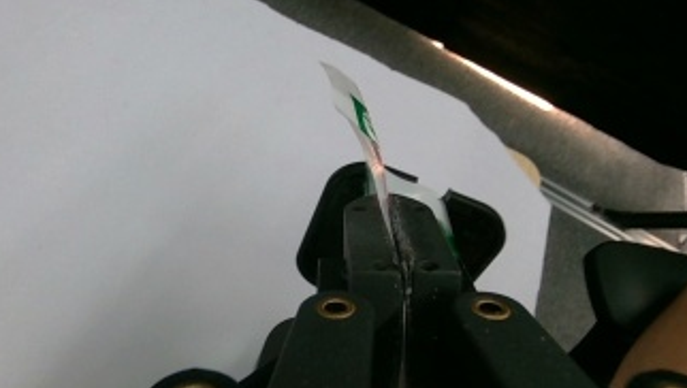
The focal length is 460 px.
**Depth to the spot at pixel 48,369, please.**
24.3 centimetres

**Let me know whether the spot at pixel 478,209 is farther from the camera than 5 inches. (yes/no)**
yes

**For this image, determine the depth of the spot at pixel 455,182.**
39.5 centimetres

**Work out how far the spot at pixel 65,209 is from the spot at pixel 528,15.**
123.7 centimetres

